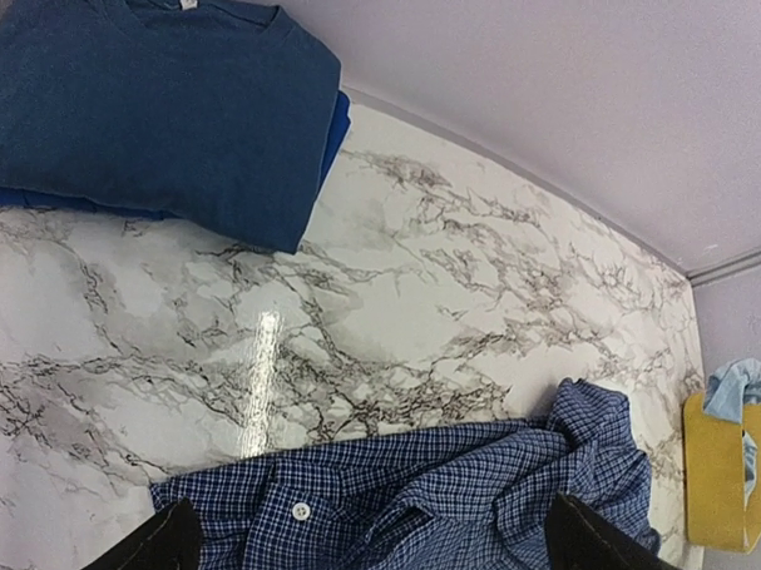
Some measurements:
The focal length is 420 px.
Which way — right or left — should the gripper move to back off from the white button located at (301, 510)?
Answer: right
Answer left or right: which side of the hand is the shirt located at (424, 514) on in the photo?
Answer: right
